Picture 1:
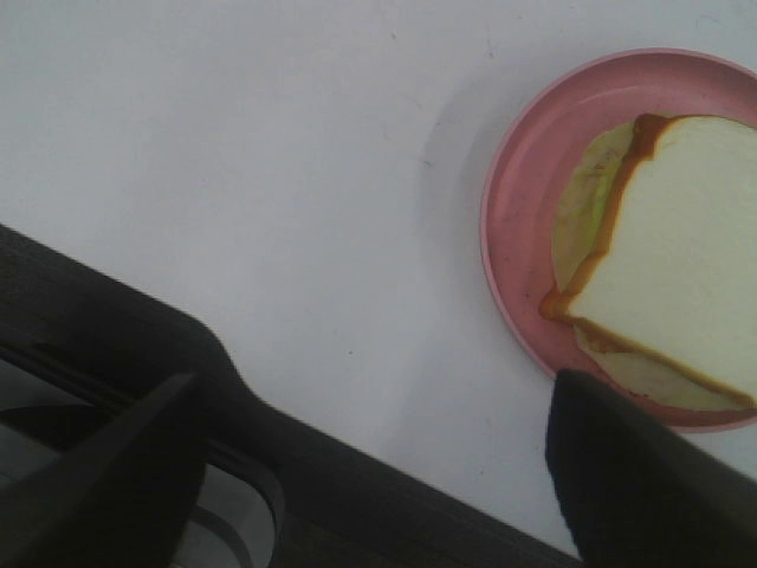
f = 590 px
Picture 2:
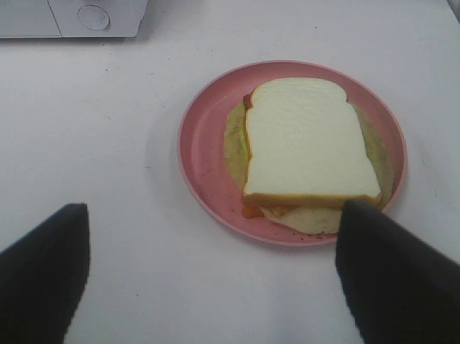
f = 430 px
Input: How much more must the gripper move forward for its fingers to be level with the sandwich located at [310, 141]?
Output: ~9 inches
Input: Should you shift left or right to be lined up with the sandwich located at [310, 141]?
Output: right
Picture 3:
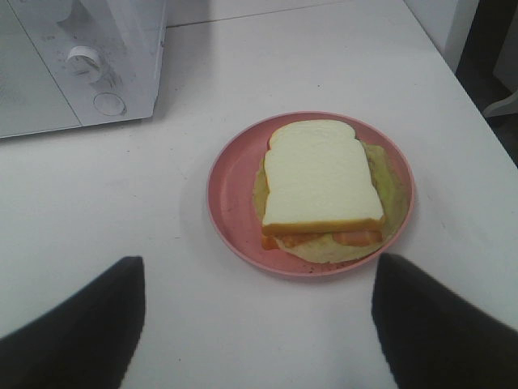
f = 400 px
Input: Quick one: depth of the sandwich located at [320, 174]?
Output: ~15 inches
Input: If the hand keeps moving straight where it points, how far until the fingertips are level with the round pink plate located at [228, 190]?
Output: ~12 inches
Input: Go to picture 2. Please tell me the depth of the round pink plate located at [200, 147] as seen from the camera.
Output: ~17 inches
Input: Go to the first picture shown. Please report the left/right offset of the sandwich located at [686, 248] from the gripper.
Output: 6 inches to the right
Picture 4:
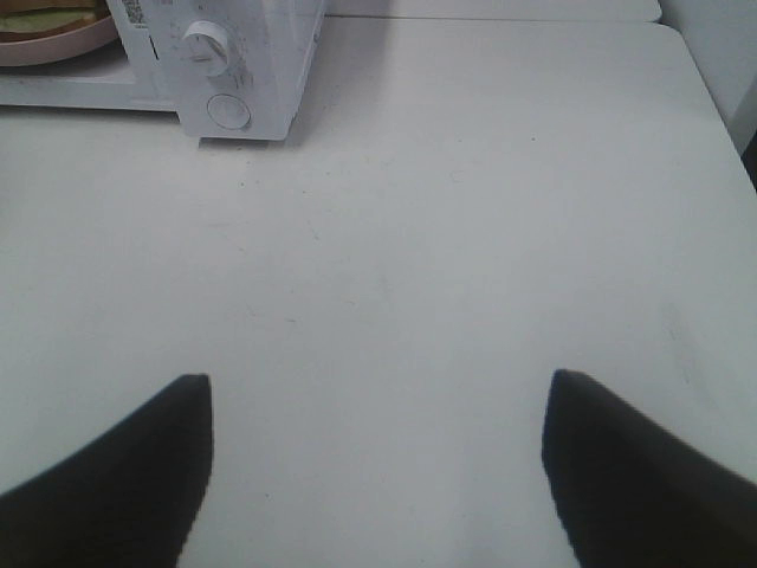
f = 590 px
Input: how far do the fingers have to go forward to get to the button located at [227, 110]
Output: ~17 inches
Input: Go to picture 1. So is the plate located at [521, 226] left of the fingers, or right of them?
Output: right
